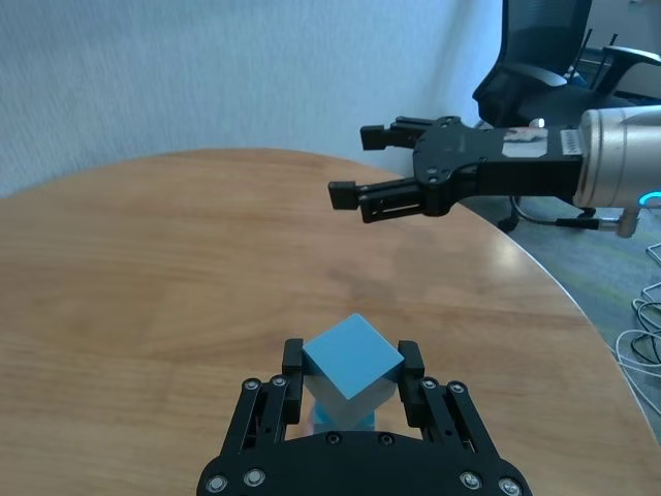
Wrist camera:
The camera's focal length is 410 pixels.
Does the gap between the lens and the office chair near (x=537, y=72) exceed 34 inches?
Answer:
Yes.
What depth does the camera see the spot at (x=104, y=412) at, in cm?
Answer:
Approximately 24.9 centimetres.
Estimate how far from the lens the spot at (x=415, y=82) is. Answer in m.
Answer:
Approximately 1.233 metres.
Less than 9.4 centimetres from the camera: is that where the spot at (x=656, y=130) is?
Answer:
No.
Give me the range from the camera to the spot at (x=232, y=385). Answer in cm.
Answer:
Approximately 26.6 centimetres.
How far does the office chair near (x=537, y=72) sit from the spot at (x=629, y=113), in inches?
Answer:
Approximately 50.3 inches.
